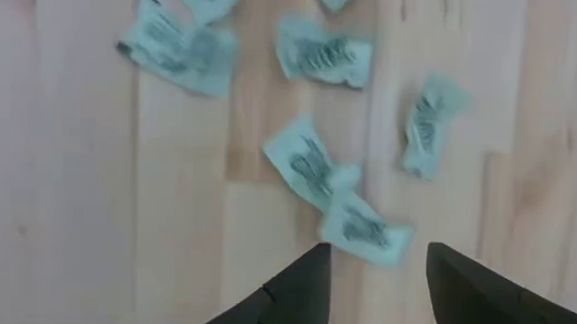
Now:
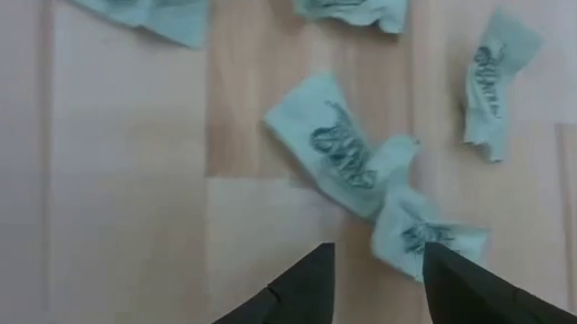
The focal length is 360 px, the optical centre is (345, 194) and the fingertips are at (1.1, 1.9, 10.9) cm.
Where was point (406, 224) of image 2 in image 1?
[351, 220]
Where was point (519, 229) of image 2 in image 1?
[439, 227]
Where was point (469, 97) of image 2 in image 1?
[408, 135]
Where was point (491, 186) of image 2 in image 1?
[422, 196]
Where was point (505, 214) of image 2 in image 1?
[430, 216]
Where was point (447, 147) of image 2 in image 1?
[392, 167]
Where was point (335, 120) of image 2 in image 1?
[309, 151]
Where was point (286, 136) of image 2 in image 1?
[275, 161]
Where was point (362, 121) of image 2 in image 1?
[329, 148]
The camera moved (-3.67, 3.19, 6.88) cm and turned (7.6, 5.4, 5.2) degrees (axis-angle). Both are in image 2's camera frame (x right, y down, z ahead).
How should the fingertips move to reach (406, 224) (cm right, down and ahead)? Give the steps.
In image 1: (351, 220)
Lens distortion: small
Without the rotation = (351, 220) rotated by (-7.6, -5.4, -5.2) degrees = (321, 270)
Parallax in x = 321 - 406 = -85 px
Pixels from centre = 321 - 345 = -24 px
Depth = (focal length * move right - pixels from centre * move ahead) / parallax = (360 * (-3.67) - (-24) * 6.88) / (-85) = (-1321.2 - (-165.12)) / (-85) = -1156.08 / (-85) = 13.6 cm
Right of the camera = (x - centre x) * depth / focal length = (406 - 345) * 13.6 / 360 = 2.3 cm
Down from the camera = (y - centre y) * depth / focal length = (224 - 194) * 13.6 / 360 = 1.1 cm
From the fingertips = (right, down, depth) - fingertips = (2.3, 1.1, 13.6) - (1.1, 1.9, 10.9) = (1.2, -0.8, 2.7) cm
Between the fingers? no
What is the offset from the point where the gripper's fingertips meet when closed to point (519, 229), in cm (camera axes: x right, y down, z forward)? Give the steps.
In image 1: (439, 227)
Lens distortion: small
Without the rotation = (439, 227) rotated by (-7.6, -5.4, -5.2) degrees = (410, 268)
Parallax in x = 410 - 519 = -109 px
Pixels from centre = 410 - 345 = 65 px
Depth = (focal length * move right - pixels from centre * move ahead) / parallax = (360 * (-3.67) - 65 * 6.88) / (-109) = (-1321.2 - 447.2) / (-109) = -1768.4 / (-109) = 16.2 cm
Right of the camera = (x - centre x) * depth / focal length = (519 - 345) * 16.2 / 360 = 7.8 cm
Down from the camera = (y - centre y) * depth / focal length = (229 - 194) * 16.2 / 360 = 1.6 cm
From the fingertips = (right, down, depth) - fingertips = (7.8, 1.6, 16.2) - (1.1, 1.9, 10.9) = (6.7, -0.3, 5.3) cm
Between the fingers? no
